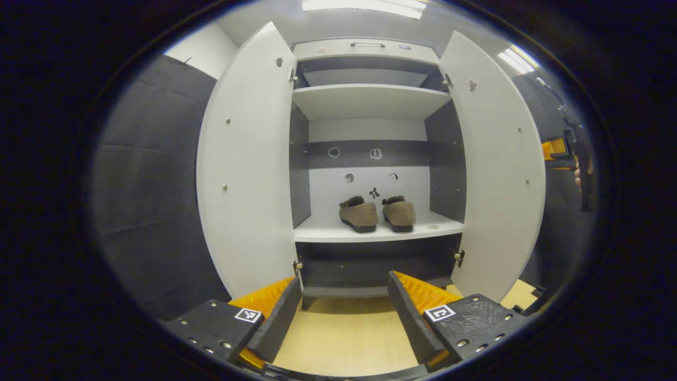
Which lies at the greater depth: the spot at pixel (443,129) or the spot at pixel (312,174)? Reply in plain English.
Comparing the spot at pixel (443,129) with the spot at pixel (312,174), the object at greater depth is the spot at pixel (312,174).

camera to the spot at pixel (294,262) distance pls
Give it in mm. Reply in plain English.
The distance from the camera to the spot at pixel (294,262) is 425mm.

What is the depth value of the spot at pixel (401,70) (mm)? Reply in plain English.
The picture puts the spot at pixel (401,70) at a depth of 412mm.

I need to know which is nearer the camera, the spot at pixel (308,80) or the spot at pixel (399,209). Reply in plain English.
The spot at pixel (308,80) and the spot at pixel (399,209) differ in depth, and the closer of them is the spot at pixel (399,209).

